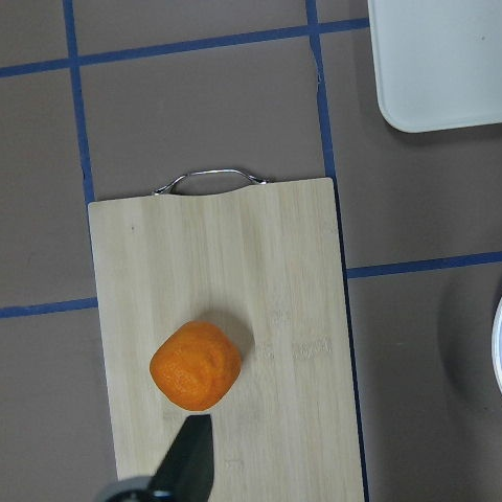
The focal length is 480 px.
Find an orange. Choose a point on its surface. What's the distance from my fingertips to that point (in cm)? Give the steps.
Where the fingertips would meet: pixel (356, 426), depth ≈ 16.0 cm
Orange: pixel (196, 366), depth ≈ 41.2 cm
Forward = object depth − fingertip depth = 41.2 − 16.0 = 25.2 cm
Right of the fingertips ≈ -11.8 cm
Down from the fingertips ≈ 4.1 cm
Straight-line distance = √(forward² + right² + down²) = √(25.2² + (-11.8)² + 4.1²) = 28.1 cm
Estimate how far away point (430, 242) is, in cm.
47.1
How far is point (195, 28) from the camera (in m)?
0.471
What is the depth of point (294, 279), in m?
0.467
